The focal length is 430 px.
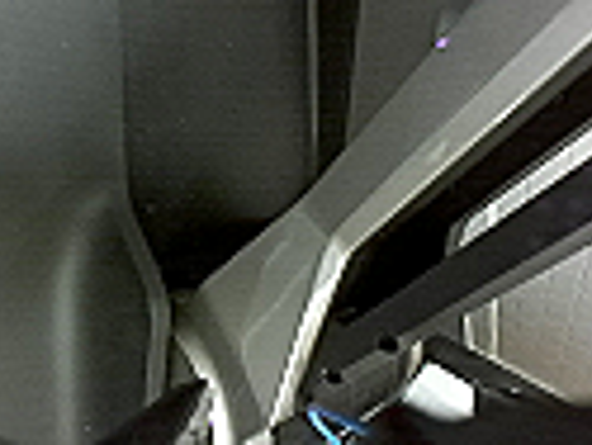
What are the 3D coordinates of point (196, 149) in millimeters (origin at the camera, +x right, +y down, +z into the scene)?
(-67, -50, 282)

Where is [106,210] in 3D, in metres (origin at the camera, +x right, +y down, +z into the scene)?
(-0.097, -0.006, 0.208)

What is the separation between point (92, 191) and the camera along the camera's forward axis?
20.5cm

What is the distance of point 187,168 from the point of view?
0.28 m

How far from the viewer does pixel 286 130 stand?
0.34m

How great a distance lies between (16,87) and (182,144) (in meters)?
0.11

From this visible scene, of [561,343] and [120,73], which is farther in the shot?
[561,343]

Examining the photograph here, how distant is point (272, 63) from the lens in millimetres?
320

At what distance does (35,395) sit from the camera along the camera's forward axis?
20.4 centimetres

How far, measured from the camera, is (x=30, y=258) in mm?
190

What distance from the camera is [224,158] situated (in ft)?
0.99

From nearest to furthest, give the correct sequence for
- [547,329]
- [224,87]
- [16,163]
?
[16,163], [224,87], [547,329]

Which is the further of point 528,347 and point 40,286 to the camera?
point 528,347

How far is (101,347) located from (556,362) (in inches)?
71.69

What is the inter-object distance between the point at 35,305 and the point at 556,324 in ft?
5.38

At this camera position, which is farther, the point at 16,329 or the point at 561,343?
the point at 561,343

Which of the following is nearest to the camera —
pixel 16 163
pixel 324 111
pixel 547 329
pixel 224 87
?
pixel 16 163

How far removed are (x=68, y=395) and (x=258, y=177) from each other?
0.636 feet

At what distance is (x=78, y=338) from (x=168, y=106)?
0.483ft

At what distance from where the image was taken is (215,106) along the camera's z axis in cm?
28.8

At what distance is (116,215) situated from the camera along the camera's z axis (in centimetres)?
21.0

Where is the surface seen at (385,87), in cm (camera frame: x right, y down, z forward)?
(7.5, -11.4, 37.2)

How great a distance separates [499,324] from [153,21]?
1763 mm
